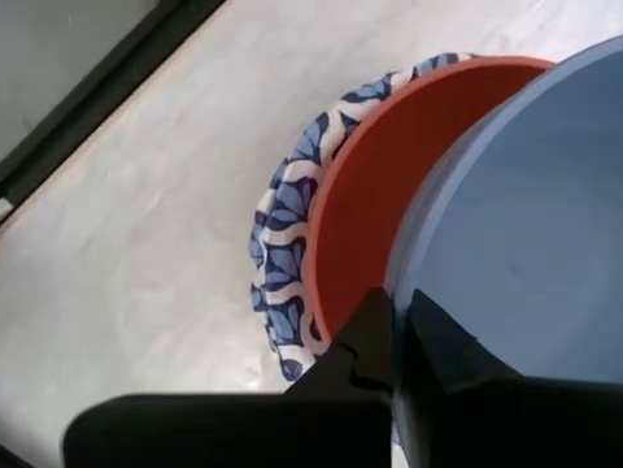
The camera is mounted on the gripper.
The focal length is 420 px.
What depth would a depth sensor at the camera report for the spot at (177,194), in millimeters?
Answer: 236
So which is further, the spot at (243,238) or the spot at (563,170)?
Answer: spot at (243,238)
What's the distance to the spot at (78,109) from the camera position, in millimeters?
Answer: 222
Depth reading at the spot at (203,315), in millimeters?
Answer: 247
